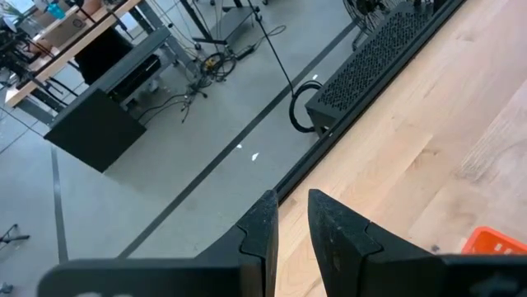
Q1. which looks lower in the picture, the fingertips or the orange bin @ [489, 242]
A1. the orange bin @ [489, 242]

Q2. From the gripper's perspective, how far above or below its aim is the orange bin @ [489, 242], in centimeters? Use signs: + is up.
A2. -11.0

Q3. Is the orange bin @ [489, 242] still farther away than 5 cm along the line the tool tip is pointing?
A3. yes

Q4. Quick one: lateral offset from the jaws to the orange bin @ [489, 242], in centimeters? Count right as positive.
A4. 20.0

